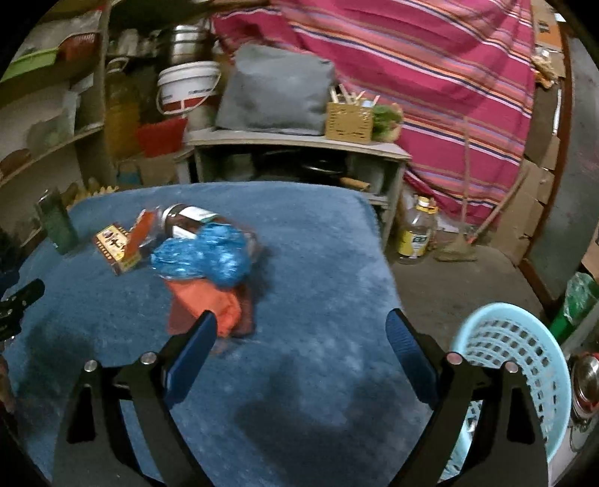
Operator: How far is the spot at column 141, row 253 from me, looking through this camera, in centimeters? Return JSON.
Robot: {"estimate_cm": 26.6}
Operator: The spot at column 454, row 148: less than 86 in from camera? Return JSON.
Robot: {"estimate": true}
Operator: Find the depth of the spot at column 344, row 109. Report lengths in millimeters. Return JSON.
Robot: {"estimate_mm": 650}
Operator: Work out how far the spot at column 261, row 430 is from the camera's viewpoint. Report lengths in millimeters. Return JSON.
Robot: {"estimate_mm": 126}
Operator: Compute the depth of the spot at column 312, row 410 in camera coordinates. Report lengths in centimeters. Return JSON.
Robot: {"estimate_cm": 14.1}
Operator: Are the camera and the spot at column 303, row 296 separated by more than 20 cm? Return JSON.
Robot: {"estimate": true}
